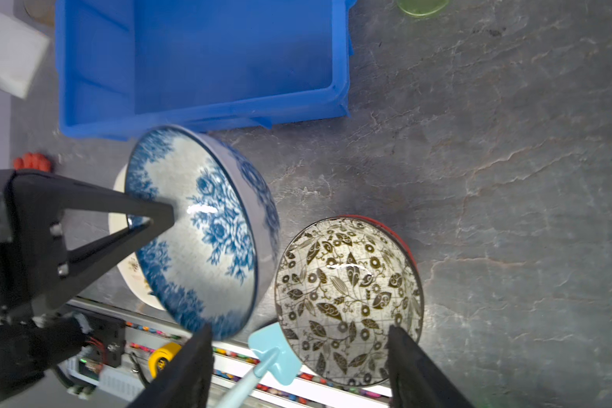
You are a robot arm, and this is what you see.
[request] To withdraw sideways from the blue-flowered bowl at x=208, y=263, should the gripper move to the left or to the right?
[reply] right
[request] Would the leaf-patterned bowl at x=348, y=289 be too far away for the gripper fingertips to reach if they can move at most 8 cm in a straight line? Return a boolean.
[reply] true
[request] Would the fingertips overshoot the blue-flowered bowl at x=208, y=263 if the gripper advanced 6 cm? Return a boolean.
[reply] false
